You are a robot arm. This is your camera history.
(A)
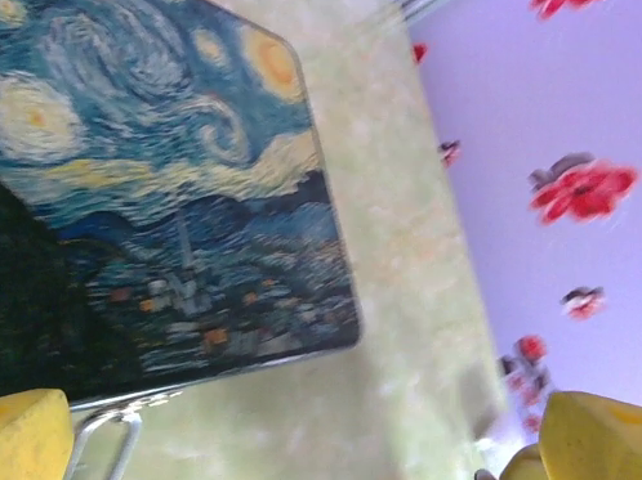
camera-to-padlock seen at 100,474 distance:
22.0 cm
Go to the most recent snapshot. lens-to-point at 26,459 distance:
7.9 cm
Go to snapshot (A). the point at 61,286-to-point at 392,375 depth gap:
28.0 cm
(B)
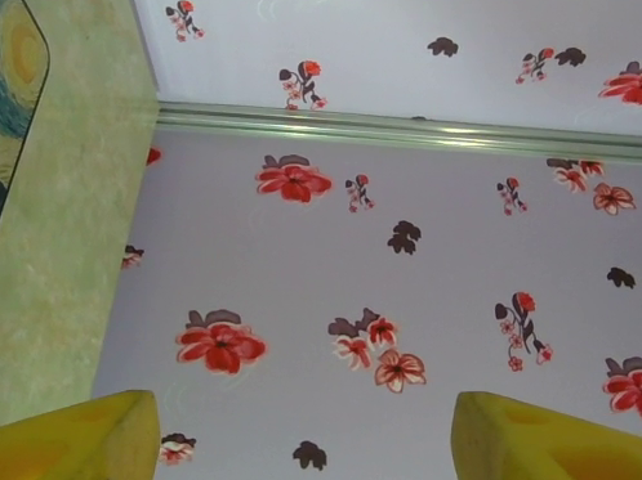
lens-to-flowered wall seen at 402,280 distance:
74.8 cm
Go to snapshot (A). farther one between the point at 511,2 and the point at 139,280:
the point at 511,2
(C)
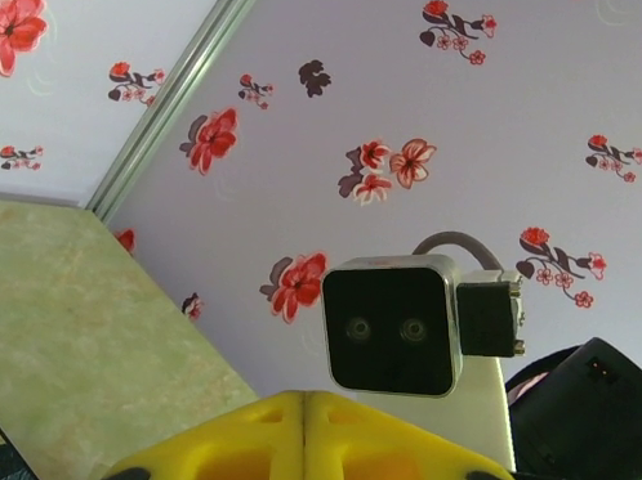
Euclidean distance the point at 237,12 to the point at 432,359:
76.7 cm
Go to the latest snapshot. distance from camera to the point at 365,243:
72.9 cm
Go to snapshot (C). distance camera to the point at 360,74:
73.8 cm
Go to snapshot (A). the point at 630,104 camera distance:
61.6 cm
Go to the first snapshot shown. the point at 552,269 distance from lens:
65.4 cm
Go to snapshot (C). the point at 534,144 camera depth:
65.9 cm
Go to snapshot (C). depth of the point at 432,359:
15.9 cm
